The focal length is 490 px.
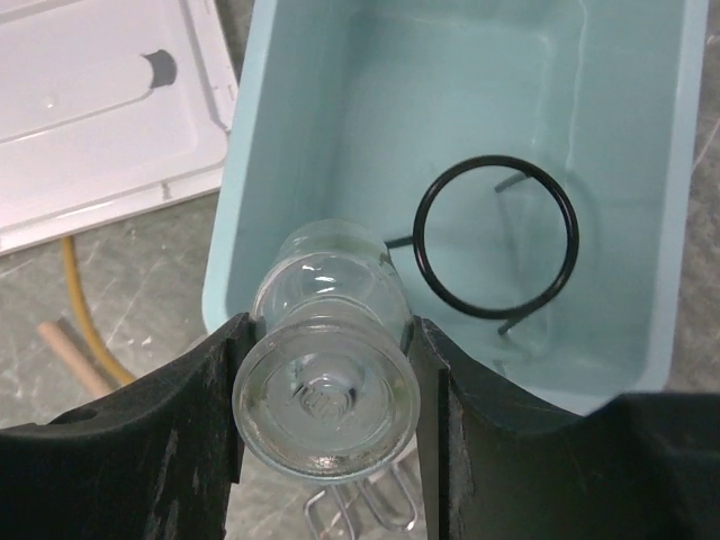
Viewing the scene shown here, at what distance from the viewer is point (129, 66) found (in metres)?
0.38

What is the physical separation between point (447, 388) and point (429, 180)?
0.30m

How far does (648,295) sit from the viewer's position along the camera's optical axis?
0.22m

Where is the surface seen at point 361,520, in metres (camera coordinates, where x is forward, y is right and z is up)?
(0.355, 0.001, -0.182)

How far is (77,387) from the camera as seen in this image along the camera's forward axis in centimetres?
36.3

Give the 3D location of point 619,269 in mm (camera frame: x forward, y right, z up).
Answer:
(256, 136, 0)

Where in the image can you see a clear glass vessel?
[325,388]

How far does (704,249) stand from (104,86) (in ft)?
1.57

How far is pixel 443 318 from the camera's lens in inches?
14.24

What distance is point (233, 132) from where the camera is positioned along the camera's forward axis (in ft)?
0.75

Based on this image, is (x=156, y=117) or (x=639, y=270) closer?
(x=639, y=270)

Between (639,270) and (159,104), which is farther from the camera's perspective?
(159,104)

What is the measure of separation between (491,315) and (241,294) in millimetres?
121

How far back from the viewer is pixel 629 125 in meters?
0.27

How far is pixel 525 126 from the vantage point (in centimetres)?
37.2

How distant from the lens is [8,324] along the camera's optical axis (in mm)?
367

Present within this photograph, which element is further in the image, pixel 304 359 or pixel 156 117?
pixel 156 117

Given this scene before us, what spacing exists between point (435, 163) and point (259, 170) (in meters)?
0.17
